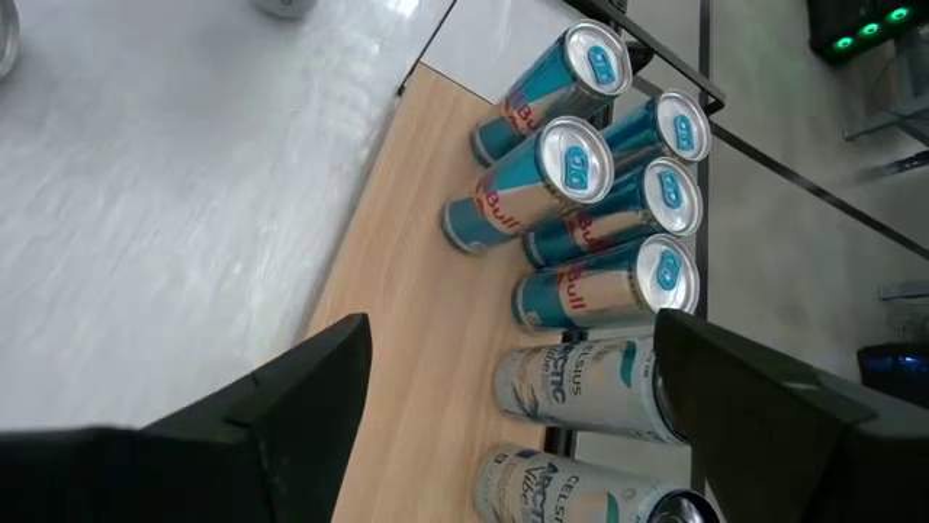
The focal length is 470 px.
From the silver can at pixel (582, 385), is the gripper toward the left or right edge of the image?
=> Left
can you tell me if the silver can at pixel (582, 385) is down or up from the silver-and-blue can at pixel (653, 204) in the picture?
=> Down
Is the end effector's horizontal position to the left of the silver-and-blue can at pixel (653, 204)?
=> Yes
Need to move the gripper toward the silver-topped can at pixel (604, 291) — which way sideways should it go?
=> Right
Assuming the silver-and-blue can at pixel (653, 204) stays put, should the silver-topped can at pixel (604, 291) be carried down or up in the picture to reach it?
=> Up
